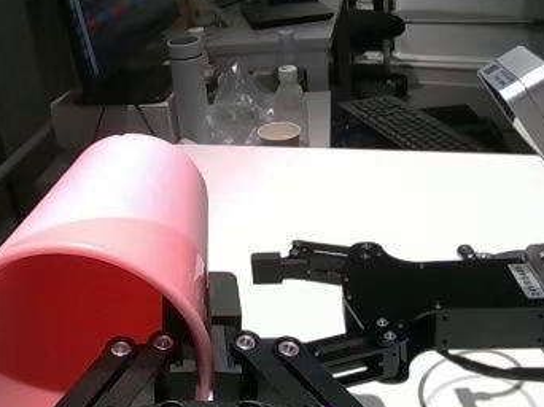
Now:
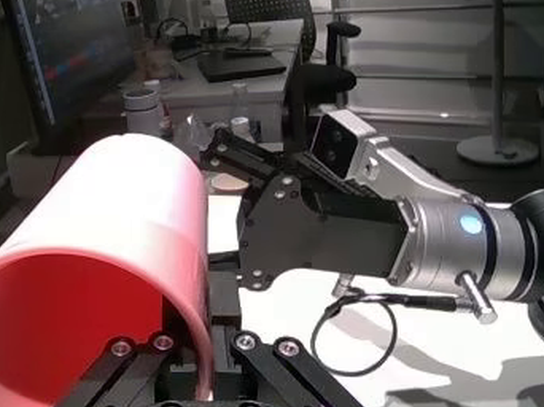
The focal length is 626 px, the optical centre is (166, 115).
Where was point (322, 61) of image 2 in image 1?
[369, 6]
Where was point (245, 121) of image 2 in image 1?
[293, 69]
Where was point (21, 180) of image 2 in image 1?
[65, 130]
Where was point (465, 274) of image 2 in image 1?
moved
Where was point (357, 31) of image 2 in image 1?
out of view
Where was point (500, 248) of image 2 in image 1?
moved
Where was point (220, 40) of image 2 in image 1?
out of view
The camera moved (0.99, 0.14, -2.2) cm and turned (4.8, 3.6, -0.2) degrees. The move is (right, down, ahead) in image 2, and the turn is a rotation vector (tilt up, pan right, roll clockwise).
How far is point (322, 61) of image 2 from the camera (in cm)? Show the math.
Match in image 1: (369, 6)
Lens distortion: small
Corrected for the turn = (369, 6) rotated by (-4.8, -3.6, 0.2) degrees = (325, 61)
Shift in x = 325 - 322 = 3 px, too small to triangulate
Depth by eye ~ 321.7 cm
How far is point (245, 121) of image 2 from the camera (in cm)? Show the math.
Match in image 1: (293, 69)
Lens distortion: small
Corrected for the turn = (293, 69) rotated by (-4.8, -3.6, 0.2) degrees = (252, 122)
Shift in x = 252 - 245 = 7 px, too small to triangulate
Depth by eye ~ 115.6 cm
